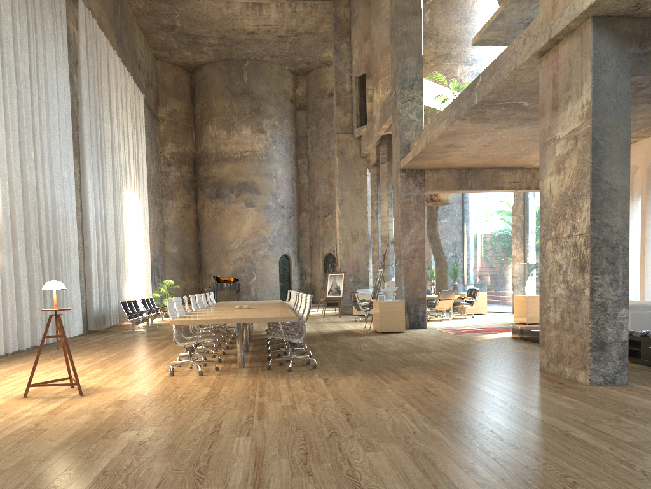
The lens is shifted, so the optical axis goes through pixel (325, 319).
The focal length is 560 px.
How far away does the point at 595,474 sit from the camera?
3.34 metres

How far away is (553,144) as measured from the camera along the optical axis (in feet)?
21.7

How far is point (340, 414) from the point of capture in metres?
5.00

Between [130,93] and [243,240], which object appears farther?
[243,240]

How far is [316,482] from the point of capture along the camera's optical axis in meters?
3.32

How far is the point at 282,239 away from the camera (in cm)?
2705

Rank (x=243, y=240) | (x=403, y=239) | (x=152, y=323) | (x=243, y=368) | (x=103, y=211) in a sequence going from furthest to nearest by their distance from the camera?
(x=243, y=240)
(x=152, y=323)
(x=103, y=211)
(x=403, y=239)
(x=243, y=368)

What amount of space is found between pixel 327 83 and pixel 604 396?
24.7 meters

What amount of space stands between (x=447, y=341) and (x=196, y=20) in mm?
18144

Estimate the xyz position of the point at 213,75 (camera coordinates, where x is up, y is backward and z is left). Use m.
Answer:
(11.39, -26.05, 5.23)

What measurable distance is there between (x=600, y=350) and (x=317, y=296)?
73.8ft

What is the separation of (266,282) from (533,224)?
14.7 metres

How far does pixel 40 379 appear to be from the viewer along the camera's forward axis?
738cm

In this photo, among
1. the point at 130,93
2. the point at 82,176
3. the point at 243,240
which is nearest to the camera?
the point at 82,176

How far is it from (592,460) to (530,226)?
28.5 m

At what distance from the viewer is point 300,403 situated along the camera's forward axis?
5524 millimetres

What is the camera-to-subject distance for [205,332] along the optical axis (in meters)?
9.10

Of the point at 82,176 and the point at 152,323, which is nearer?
the point at 82,176

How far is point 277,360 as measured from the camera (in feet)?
25.5

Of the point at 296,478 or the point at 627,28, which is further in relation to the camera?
the point at 627,28

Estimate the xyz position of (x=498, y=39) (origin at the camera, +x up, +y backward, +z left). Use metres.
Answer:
(5.86, -11.68, -3.61)

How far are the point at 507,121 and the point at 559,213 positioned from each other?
3.75 meters

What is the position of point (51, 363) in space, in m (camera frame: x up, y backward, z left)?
(-0.70, -8.94, 4.39)
